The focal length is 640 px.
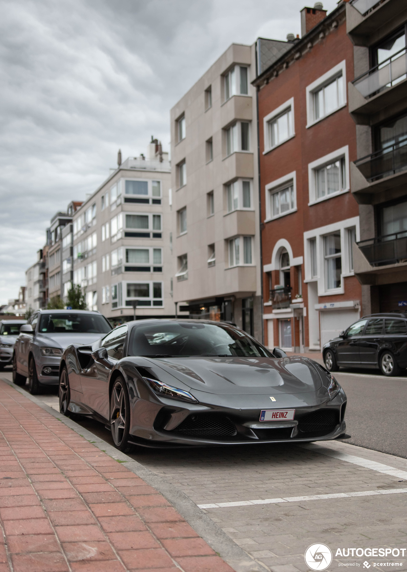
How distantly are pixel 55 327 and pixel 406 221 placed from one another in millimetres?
15702

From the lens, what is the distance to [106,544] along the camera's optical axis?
3.12 metres

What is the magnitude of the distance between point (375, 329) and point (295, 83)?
60.1ft

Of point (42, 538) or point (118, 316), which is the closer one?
point (42, 538)

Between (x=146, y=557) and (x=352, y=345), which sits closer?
(x=146, y=557)

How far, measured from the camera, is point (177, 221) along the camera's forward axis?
45.0 meters

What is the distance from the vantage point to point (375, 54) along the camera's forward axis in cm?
2561

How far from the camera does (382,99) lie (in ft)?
78.6

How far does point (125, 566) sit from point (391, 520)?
174cm

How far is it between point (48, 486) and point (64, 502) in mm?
403

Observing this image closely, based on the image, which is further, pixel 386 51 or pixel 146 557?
pixel 386 51

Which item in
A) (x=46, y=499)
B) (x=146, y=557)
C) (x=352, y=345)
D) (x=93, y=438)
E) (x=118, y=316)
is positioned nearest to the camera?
(x=146, y=557)

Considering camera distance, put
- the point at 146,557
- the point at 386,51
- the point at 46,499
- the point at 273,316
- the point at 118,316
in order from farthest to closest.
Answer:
the point at 118,316, the point at 273,316, the point at 386,51, the point at 46,499, the point at 146,557

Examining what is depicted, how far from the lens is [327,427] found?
5.61 m

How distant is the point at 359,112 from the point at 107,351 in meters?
21.0

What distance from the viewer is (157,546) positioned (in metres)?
3.13

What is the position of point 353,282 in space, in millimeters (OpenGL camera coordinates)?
(6179, 142, -26328)

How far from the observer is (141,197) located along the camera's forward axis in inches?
2389

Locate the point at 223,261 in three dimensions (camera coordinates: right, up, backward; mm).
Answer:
(1142, 1428, -36812)

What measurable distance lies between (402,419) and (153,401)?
4.57m

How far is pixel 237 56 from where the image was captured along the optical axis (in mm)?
36000

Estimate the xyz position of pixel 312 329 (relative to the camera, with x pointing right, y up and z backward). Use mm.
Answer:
(5030, -1989, -29391)

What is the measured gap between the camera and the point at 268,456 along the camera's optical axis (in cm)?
588
